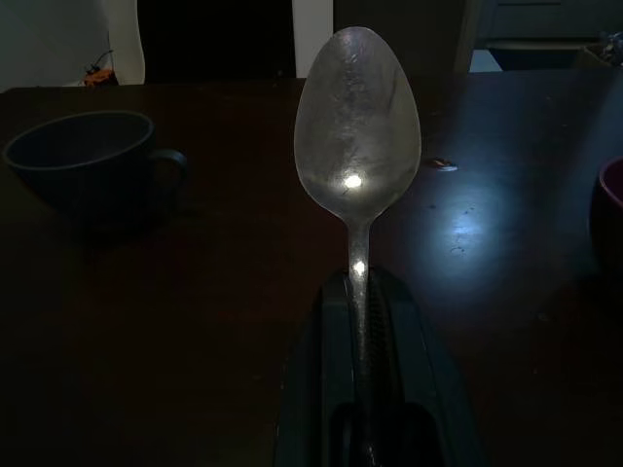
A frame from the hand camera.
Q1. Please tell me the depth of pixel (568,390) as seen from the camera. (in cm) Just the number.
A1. 18.6

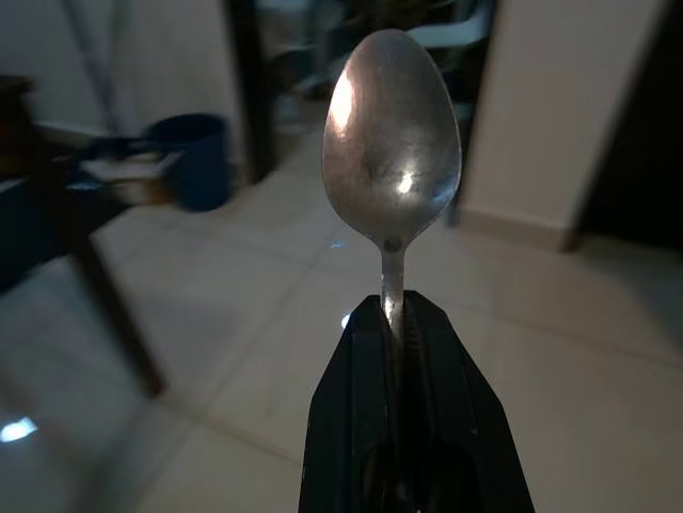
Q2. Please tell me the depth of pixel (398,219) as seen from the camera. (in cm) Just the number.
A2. 11.6

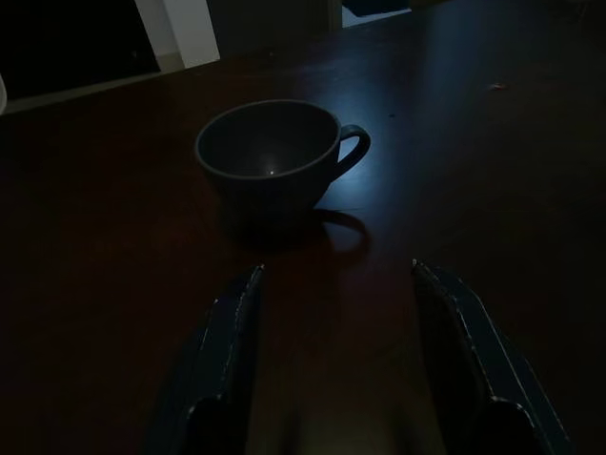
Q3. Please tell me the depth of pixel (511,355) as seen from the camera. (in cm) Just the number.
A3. 7.1

